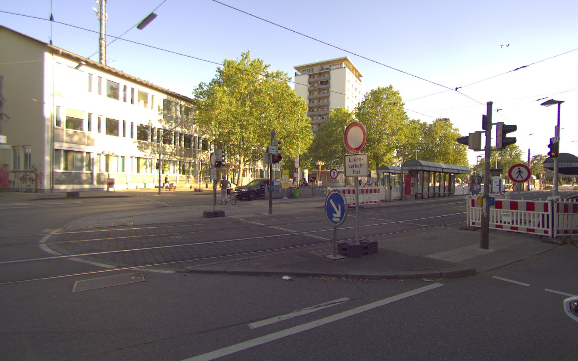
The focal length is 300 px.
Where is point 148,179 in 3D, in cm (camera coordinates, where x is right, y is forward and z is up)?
(-1727, 3588, 33)

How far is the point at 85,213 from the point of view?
40.4 ft

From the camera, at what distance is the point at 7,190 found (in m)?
24.8

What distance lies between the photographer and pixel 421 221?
1119 centimetres

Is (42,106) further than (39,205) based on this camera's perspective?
Yes

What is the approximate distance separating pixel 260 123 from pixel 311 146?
2406cm

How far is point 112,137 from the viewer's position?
31352 millimetres

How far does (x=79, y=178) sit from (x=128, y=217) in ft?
73.3

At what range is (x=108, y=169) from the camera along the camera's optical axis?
3123cm

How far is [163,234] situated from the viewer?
26.7ft

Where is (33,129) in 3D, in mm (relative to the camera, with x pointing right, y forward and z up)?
(-22525, 25879, 4477)

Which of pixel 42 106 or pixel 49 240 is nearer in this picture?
pixel 49 240

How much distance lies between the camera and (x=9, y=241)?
23.0ft

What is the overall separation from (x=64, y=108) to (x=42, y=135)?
307cm

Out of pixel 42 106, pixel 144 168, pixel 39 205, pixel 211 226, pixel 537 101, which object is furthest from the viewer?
pixel 144 168

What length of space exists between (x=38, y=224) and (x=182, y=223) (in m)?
4.47

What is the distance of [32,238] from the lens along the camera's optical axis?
7.30 m

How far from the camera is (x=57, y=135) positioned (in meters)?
26.5

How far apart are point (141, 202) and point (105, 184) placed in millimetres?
16126

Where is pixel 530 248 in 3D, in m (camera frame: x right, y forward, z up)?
(5.58, 6.92, -1.46)

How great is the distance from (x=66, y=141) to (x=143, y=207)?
1862cm

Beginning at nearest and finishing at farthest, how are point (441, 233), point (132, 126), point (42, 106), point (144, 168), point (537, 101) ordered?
point (441, 233)
point (537, 101)
point (42, 106)
point (132, 126)
point (144, 168)

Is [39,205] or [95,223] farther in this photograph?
[39,205]
